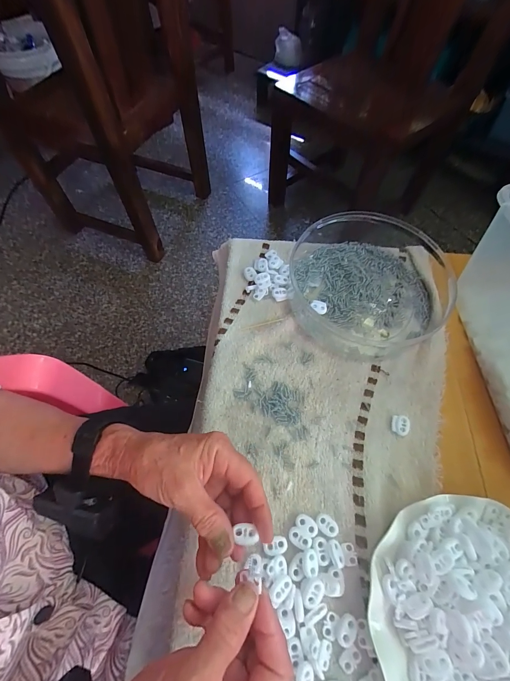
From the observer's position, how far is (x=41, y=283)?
1.039m

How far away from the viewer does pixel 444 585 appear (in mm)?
251

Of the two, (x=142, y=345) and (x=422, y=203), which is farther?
(x=422, y=203)

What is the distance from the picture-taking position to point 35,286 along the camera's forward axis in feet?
3.389

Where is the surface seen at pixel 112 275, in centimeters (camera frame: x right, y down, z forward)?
(-49.7, -22.6, 105.5)

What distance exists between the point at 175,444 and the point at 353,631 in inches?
8.61

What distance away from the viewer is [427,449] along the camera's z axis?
327mm

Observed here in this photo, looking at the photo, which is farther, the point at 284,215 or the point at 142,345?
the point at 284,215

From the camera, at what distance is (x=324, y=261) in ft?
1.408

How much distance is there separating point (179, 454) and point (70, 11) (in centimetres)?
78.9

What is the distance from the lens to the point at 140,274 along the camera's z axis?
106.4cm

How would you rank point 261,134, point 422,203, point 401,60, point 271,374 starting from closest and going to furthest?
point 271,374 → point 401,60 → point 422,203 → point 261,134

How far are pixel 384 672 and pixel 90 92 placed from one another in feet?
3.344

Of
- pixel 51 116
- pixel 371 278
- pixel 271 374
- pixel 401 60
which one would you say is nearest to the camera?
pixel 271 374

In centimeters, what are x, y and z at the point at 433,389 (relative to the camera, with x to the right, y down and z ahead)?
(21.3, 5.9, 36.0)

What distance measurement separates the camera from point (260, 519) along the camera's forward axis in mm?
243

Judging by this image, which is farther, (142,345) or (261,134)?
(261,134)

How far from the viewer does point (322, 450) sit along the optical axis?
329 mm

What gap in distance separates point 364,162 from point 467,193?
1.659ft

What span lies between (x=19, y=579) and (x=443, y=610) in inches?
14.30

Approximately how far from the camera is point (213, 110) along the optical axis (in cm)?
152.3

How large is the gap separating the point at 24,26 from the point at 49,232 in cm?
82.4

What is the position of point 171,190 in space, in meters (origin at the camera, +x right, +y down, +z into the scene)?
(-0.335, -0.601, 1.216)
